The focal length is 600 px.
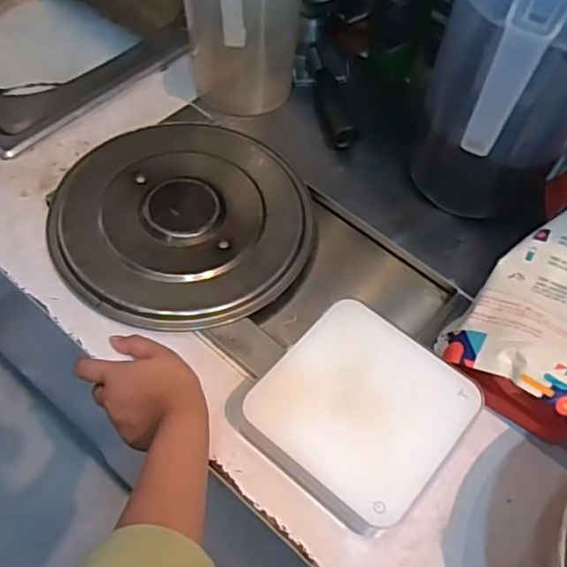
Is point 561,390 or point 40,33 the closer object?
point 561,390

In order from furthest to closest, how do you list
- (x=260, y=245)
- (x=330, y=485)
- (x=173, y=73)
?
(x=173, y=73) → (x=260, y=245) → (x=330, y=485)

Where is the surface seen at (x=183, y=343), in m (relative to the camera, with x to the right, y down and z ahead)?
(-0.093, 0.056, 0.553)

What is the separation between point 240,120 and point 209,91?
1.89 inches

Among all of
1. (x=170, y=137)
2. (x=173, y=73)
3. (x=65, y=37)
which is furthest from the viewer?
(x=65, y=37)

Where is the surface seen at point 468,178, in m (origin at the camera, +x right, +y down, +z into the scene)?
(0.194, -0.110, 0.642)

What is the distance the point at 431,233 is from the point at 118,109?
402 millimetres

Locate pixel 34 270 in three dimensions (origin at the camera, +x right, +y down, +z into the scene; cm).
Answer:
(-24.6, -1.3, 59.1)

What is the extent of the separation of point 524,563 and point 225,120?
554mm

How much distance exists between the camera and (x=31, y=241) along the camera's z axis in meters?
0.610

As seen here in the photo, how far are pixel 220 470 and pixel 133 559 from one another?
18.4 cm

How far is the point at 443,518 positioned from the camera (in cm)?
48.9

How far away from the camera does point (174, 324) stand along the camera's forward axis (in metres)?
0.560

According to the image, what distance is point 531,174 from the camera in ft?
2.169

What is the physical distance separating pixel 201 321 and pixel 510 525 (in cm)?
32.1

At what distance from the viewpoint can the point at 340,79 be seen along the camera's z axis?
0.752 m

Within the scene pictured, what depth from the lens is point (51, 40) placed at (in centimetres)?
99.5

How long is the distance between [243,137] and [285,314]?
9.09 inches

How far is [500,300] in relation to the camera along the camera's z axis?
540mm

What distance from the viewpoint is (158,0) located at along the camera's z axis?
99.3 cm

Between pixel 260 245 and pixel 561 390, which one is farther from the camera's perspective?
pixel 260 245

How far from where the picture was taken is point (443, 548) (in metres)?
0.475

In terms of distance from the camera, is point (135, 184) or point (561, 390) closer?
point (561, 390)
